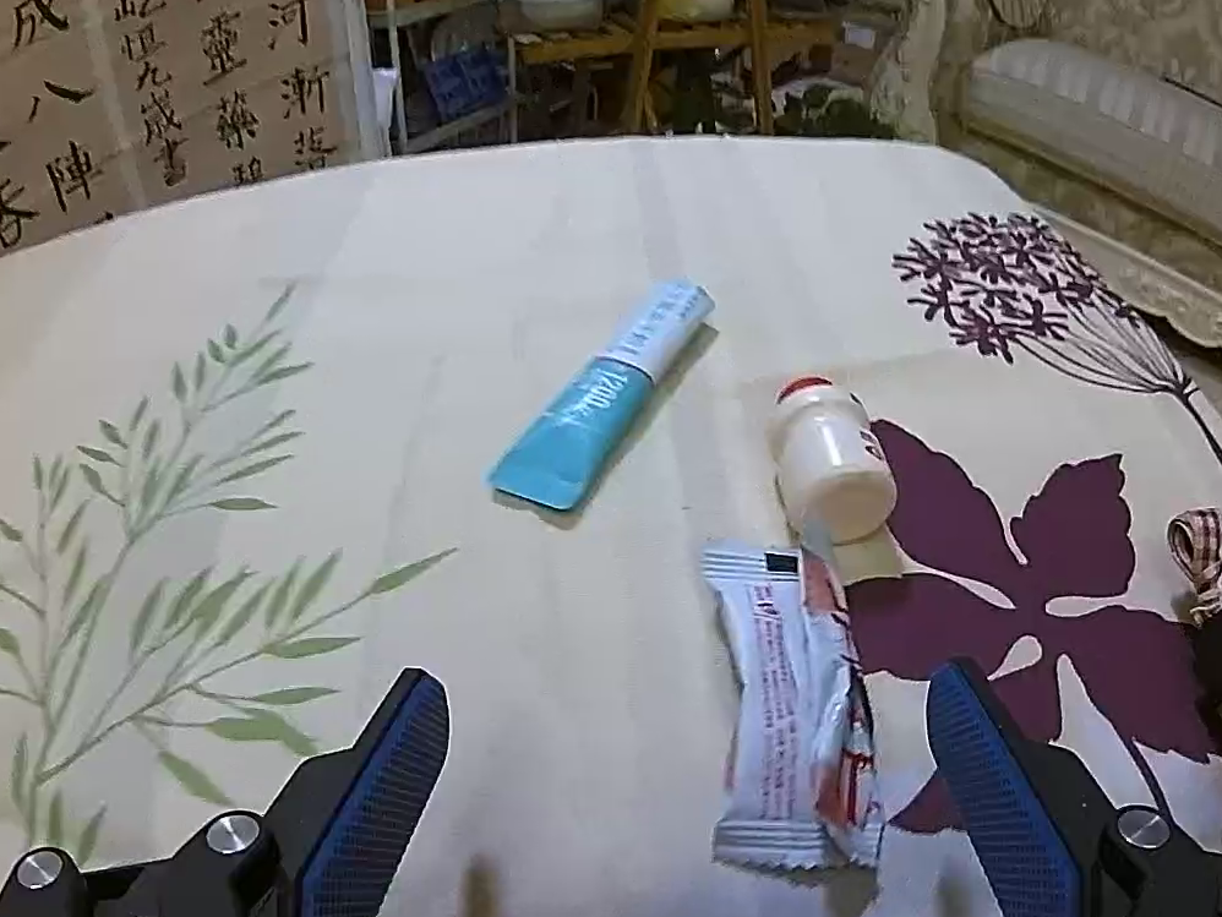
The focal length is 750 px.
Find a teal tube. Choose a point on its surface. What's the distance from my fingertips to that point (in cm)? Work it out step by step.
Where the fingertips would meet: at (684, 681), depth ≈ 13.1 cm
Teal tube: at (601, 396), depth ≈ 19.7 cm
Forward = object depth - fingertip depth = 19.7 - 13.1 = 6.6 cm
Right of the fingertips ≈ -2.2 cm
Down from the fingertips ≈ -5.8 cm
Straight-line distance = √(forward² + right² + down²) = √(6.6² + (-2.2)² + (-5.8)²) = 9.1 cm
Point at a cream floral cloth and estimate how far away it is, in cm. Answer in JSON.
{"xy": [431, 238], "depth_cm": 27.0}
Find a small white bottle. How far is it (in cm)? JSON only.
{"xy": [829, 452], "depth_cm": 16.6}
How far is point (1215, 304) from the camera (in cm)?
120.9
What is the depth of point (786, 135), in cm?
128.6
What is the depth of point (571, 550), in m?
0.172
